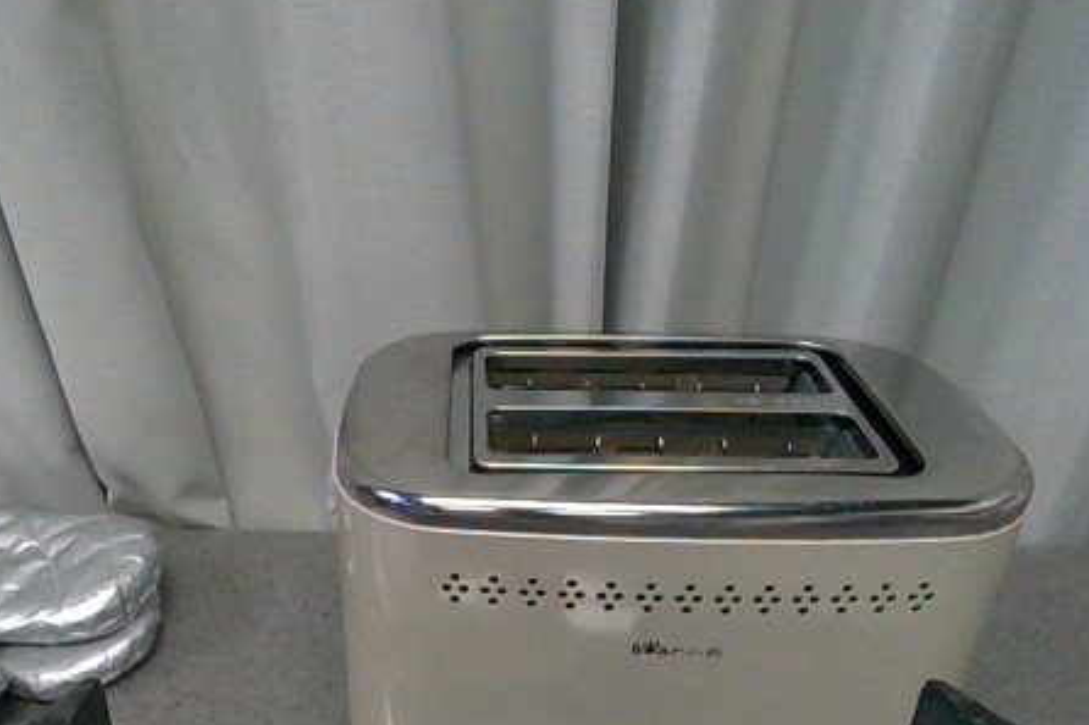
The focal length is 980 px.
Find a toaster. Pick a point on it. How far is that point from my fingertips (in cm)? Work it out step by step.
Where the fingertips would meet: at (487, 706), depth ≈ 10.0 cm
Toaster: at (662, 579), depth ≈ 32.6 cm
Ahead = object depth − fingertip depth = 32.6 − 10.0 = 22.6 cm
Right of the fingertips ≈ 7.7 cm
Down from the fingertips ≈ 0.8 cm
Straight-line distance = √(ahead² + right² + down²) = √(22.6² + 7.7² + 0.8²) = 23.9 cm
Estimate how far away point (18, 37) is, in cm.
46.7
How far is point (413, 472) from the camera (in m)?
0.33
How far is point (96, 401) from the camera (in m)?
0.57
